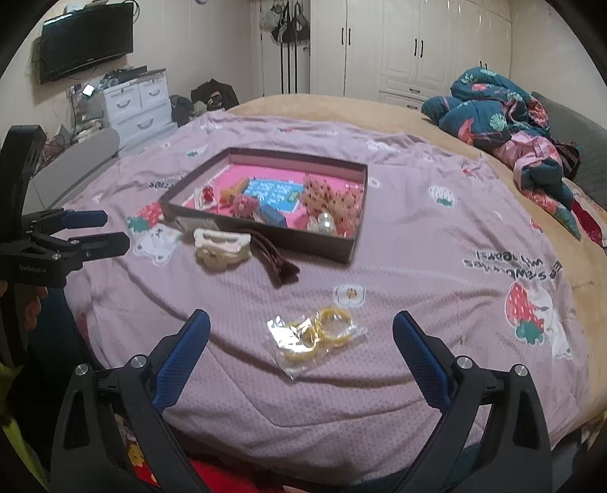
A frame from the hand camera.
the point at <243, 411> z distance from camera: 6.2 inches
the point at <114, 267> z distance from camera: 10.0 inches
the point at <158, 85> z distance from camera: 42.7 inches
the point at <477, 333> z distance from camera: 7.5 inches
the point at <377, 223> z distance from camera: 13.1 inches
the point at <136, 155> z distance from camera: 21.3 inches
